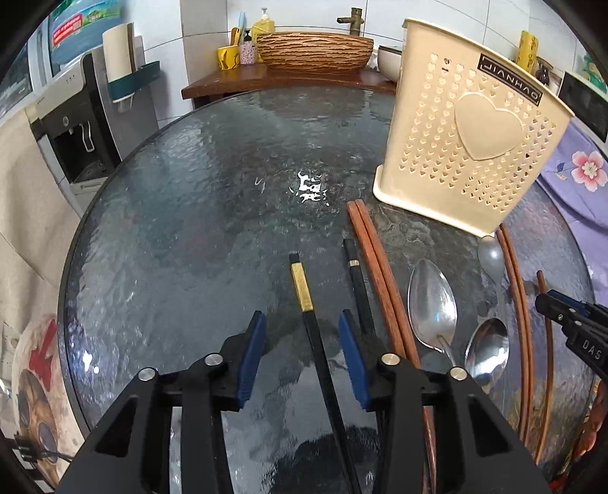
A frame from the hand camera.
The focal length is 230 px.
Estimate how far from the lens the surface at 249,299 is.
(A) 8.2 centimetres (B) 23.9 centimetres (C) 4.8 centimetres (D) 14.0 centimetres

D

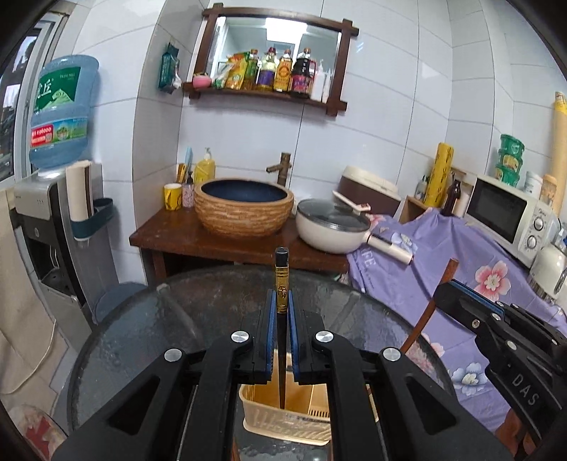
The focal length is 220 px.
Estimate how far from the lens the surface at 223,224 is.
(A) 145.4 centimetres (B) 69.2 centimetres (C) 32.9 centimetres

B

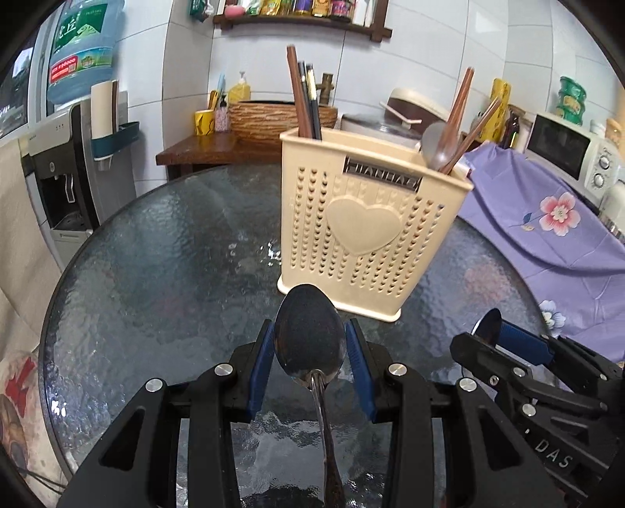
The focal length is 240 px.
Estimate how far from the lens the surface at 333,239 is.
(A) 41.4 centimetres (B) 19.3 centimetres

B

